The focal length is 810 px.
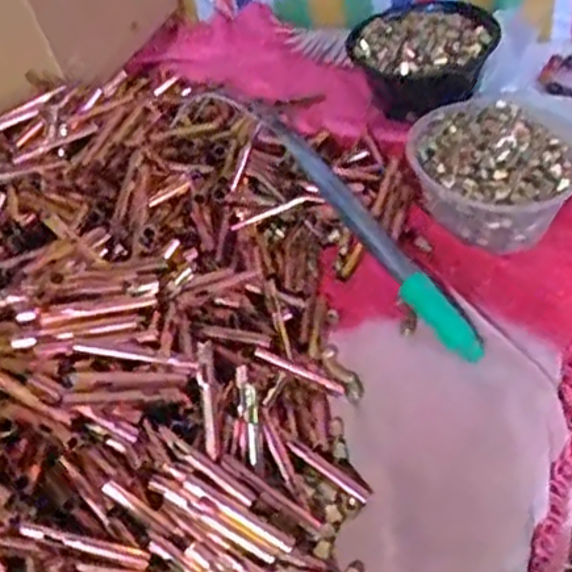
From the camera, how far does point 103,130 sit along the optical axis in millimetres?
771

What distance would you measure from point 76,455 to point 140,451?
0.043 m

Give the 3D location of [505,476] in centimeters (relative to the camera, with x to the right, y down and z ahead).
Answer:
(16.7, 14.5, 60.7)

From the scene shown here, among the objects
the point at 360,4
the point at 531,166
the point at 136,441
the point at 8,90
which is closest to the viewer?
the point at 136,441

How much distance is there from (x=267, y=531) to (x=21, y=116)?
1.598 feet

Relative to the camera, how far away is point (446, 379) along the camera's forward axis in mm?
656

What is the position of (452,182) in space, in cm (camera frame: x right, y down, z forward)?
(14.7, -9.1, 71.3)

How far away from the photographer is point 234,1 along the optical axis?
108.7 centimetres

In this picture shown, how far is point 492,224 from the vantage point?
28.76 inches

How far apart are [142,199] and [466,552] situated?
39.4 cm

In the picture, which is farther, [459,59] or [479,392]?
[459,59]

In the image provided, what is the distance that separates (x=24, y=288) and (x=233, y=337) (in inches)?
6.28

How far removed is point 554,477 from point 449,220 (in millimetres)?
259

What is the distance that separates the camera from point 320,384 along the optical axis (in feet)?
2.089

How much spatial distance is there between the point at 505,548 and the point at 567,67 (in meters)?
0.565

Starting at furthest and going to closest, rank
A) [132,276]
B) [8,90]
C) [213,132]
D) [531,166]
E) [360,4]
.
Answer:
[360,4], [8,90], [213,132], [531,166], [132,276]

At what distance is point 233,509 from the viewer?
0.535 metres

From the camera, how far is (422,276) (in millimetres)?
675

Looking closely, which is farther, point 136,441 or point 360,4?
point 360,4

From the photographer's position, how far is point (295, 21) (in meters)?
1.098

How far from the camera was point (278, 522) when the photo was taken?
0.548 metres

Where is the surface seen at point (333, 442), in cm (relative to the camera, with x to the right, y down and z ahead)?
(3.6, 11.8, 60.7)
